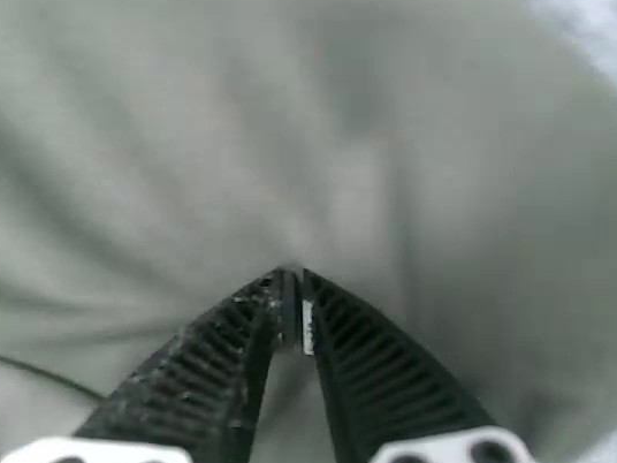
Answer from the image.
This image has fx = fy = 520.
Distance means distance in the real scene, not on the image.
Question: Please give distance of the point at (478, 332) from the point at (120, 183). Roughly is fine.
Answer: 9 cm.

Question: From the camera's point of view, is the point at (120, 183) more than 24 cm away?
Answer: Nope.

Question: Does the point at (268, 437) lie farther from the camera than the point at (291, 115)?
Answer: Yep.

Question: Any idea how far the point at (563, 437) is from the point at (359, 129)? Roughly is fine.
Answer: 9 cm.

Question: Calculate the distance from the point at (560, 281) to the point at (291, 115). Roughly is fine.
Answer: 7 cm.

